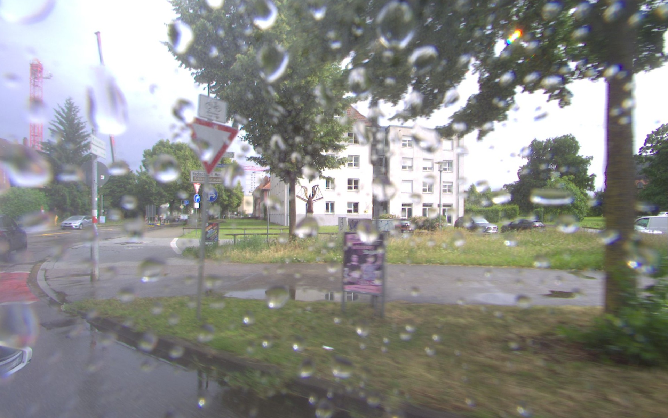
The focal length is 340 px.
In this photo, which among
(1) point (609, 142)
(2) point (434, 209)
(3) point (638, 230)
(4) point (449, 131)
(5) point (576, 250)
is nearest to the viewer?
(3) point (638, 230)

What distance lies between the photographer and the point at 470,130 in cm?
700

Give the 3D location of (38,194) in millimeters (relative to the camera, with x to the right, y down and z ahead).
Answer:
(-40579, -2697, 46794)

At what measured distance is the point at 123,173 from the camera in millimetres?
73896

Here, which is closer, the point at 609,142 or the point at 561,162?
the point at 609,142

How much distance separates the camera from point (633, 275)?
3.52 meters

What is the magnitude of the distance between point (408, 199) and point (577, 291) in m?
36.4

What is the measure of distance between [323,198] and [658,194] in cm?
5348

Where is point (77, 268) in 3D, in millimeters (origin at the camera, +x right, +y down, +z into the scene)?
(-7444, 1474, 9909)

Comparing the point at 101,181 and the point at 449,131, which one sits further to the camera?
the point at 101,181

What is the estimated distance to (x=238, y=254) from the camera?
12407mm

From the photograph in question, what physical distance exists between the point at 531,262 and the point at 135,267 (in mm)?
11548

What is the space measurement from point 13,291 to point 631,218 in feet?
34.2

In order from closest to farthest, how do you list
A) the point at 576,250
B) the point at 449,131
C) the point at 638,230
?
1. the point at 638,230
2. the point at 449,131
3. the point at 576,250

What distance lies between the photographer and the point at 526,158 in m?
72.2

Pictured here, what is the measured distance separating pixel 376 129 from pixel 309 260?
6368 mm

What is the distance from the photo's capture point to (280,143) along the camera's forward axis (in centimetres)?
1234

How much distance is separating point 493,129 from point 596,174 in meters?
72.3

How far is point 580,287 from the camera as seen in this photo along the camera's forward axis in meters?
7.24

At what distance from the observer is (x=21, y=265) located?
1084cm

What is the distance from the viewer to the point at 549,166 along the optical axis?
227 ft

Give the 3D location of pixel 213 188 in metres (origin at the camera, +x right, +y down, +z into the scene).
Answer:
(-5.06, -1.08, 14.30)

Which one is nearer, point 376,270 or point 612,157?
point 612,157
